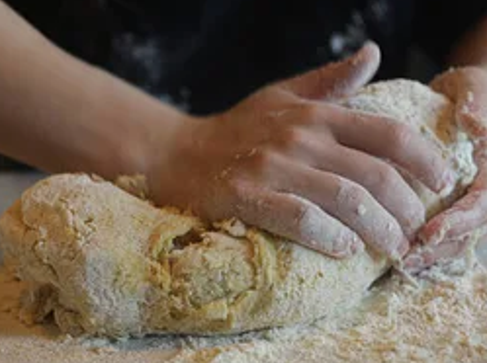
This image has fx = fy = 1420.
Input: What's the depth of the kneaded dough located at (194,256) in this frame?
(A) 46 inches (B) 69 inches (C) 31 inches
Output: C
